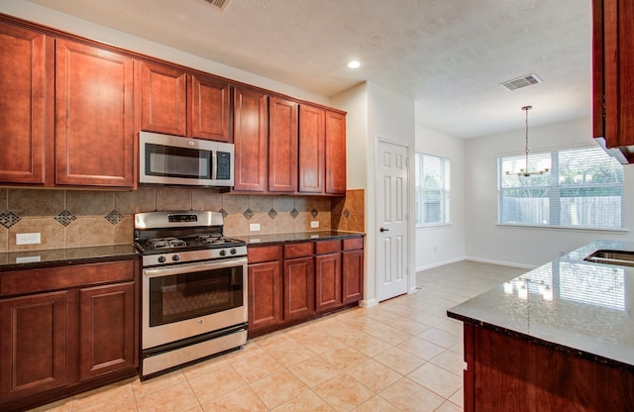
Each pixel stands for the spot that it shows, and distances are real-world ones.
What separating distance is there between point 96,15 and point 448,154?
6122 millimetres

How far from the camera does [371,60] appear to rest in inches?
126

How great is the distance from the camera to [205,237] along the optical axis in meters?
2.87

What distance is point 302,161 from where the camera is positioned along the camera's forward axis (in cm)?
352

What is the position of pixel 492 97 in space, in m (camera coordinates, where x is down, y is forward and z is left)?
(-1.57, 4.25, -2.54)

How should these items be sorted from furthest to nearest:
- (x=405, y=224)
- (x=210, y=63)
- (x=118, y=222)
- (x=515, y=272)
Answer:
(x=515, y=272), (x=405, y=224), (x=210, y=63), (x=118, y=222)

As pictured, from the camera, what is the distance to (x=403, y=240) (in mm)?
4199

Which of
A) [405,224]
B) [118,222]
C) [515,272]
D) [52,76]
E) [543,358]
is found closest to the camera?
[543,358]

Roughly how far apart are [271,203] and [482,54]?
282 cm

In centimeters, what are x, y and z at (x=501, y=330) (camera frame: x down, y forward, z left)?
(41, 98, -61)

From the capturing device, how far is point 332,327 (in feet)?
10.2

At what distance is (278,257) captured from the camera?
2.97 meters

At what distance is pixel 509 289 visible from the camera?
1.40 meters

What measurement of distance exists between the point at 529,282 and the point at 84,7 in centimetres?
366

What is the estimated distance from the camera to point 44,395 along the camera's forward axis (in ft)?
6.28

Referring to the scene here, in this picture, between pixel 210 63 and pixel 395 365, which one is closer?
pixel 395 365

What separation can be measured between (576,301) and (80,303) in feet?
9.23

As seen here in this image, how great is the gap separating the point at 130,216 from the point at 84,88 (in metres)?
1.08

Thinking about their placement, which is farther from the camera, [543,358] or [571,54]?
[571,54]

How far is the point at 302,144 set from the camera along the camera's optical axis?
3.52 metres

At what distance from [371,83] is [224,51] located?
1.82 m

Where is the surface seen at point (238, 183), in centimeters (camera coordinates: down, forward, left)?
(-23, 300, 80)

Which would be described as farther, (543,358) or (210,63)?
(210,63)
